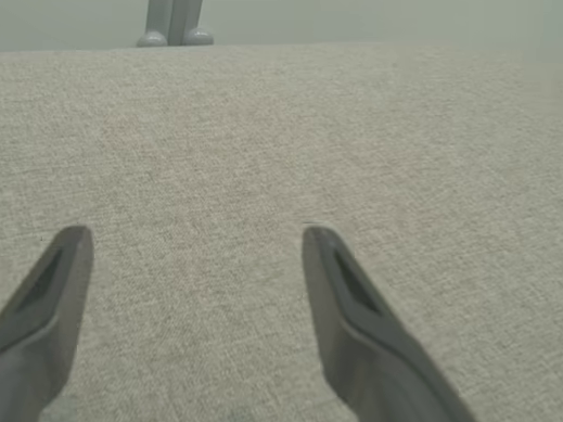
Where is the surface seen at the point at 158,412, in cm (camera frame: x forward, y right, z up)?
(13.3, -3.1, -5.2)

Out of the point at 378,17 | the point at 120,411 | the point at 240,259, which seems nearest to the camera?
the point at 120,411

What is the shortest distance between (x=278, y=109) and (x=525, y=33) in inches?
34.16

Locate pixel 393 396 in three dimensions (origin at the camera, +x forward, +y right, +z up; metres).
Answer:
(0.075, 0.015, -0.025)

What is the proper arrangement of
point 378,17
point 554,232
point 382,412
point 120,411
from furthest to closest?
point 378,17 → point 554,232 → point 120,411 → point 382,412

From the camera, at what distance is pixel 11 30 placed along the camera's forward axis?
0.523 m

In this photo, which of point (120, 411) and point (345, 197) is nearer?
point (120, 411)

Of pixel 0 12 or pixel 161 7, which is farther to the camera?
pixel 161 7

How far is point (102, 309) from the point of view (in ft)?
0.492

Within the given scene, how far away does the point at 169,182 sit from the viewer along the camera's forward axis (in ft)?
0.664

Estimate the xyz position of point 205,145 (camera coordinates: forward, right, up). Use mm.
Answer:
(230, -33, 29)

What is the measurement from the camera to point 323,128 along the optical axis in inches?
10.51

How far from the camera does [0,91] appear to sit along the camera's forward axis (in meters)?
0.230

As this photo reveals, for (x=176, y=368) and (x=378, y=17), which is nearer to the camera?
(x=176, y=368)

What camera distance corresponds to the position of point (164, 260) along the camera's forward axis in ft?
0.561

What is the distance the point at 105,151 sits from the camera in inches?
8.17

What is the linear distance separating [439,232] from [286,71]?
5.76 inches

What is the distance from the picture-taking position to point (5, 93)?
229 mm

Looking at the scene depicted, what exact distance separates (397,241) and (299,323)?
63 millimetres

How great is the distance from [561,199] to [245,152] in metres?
0.152

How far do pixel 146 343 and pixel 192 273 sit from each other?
0.102 ft

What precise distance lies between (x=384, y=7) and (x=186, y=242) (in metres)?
0.701

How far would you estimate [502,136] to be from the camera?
312mm
